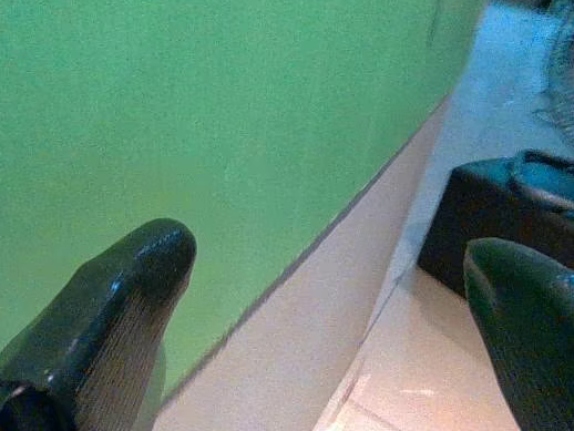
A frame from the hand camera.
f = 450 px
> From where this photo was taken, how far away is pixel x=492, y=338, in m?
0.088 m
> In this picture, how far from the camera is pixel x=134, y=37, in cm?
10.8 cm
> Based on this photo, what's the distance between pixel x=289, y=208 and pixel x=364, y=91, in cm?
8.3 cm
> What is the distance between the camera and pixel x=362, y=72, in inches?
9.4 in
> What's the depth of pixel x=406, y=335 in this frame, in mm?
919 mm
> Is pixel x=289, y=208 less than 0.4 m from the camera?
Yes
